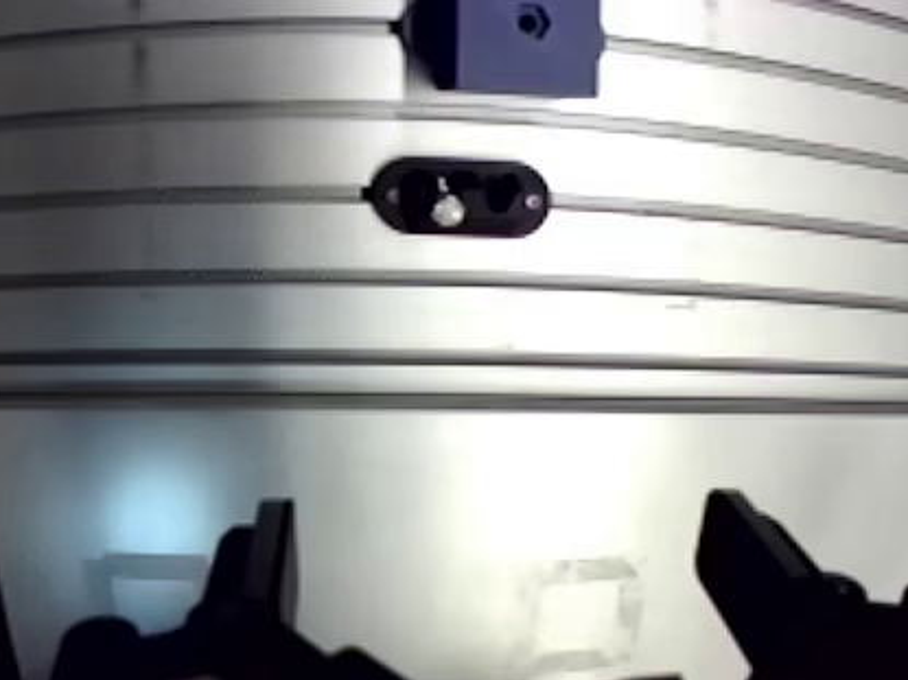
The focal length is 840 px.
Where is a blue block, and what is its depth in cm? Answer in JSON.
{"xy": [484, 49], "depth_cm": 38.6}
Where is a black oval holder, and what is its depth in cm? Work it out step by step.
Pixel: (510, 195)
Edges: (364, 193), (550, 200)
Apparent span = √((550 − 364)² + (200 − 193)²) = 186 px
Real span ≈ 10.9 cm
Distance from the camera = focal length × real span ÷ apparent span = 840 × 10.9 ÷ 186 = 49.2 cm
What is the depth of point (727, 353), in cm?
51.9
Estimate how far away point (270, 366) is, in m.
0.517
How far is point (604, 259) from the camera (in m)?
0.497
